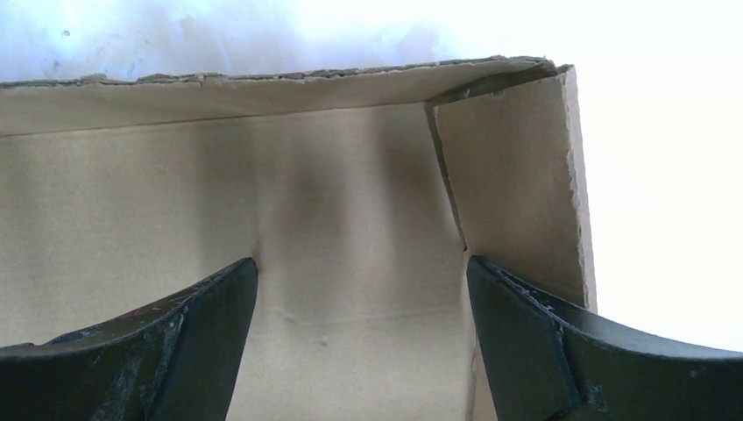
> tcp to the box @ (357,175) along the approach axis, how far
approx. 0.028 m
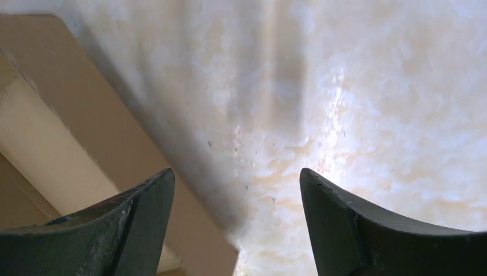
> tcp to the box @ (90,131) along the approach axis, how far
approx. 0.042 m
